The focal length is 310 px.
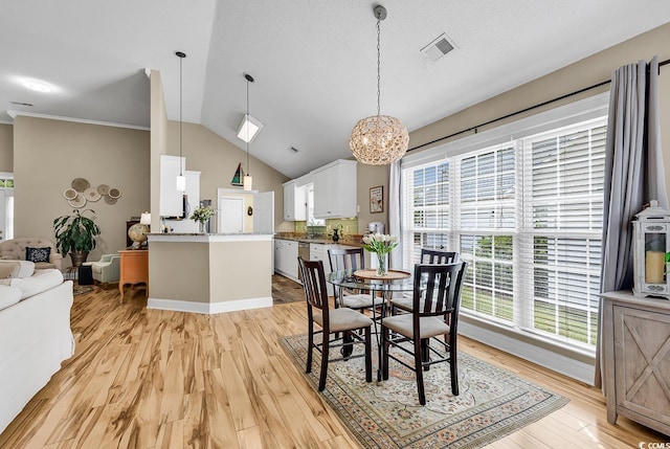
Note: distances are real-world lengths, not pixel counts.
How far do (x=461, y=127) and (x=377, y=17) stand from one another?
1463 millimetres

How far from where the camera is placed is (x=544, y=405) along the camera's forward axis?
6.65 ft

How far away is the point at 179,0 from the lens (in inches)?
128

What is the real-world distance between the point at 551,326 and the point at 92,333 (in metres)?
4.59

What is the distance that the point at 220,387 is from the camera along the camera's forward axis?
2258 mm

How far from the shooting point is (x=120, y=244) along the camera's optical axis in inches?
266

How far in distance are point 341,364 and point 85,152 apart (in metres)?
7.20

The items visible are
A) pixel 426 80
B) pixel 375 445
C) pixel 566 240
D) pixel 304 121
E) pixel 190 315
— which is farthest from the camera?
pixel 304 121

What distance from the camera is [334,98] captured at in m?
4.22

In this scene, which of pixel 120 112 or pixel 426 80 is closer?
pixel 426 80

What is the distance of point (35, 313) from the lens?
6.58ft

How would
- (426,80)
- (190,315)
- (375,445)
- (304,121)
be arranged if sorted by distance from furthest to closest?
(304,121) → (190,315) → (426,80) → (375,445)

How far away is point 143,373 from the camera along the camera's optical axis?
2.47 meters

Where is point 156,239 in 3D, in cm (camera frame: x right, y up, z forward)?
(-252, -21, 432)

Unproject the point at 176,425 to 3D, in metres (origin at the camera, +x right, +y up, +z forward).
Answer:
(-0.94, -1.20, 1.83)

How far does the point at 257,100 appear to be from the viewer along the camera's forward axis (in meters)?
5.14

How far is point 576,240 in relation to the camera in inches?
98.3

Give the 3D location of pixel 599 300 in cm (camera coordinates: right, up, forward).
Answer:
(184, -53, 213)

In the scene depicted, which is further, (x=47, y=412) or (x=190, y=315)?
(x=190, y=315)

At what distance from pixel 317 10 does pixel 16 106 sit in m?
6.53

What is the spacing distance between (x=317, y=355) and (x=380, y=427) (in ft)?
3.61

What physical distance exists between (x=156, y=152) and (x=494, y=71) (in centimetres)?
447

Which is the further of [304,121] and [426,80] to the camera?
[304,121]
